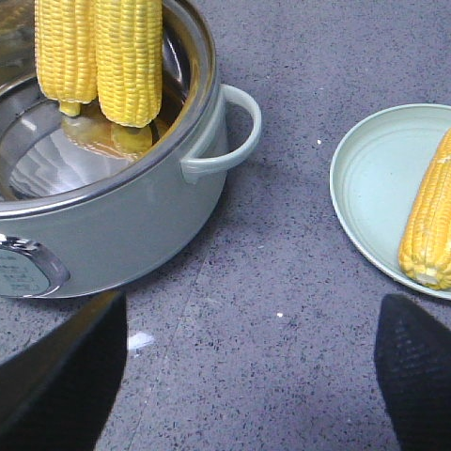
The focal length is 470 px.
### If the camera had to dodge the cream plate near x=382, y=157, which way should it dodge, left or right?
left

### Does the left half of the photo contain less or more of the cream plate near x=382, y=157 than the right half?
less

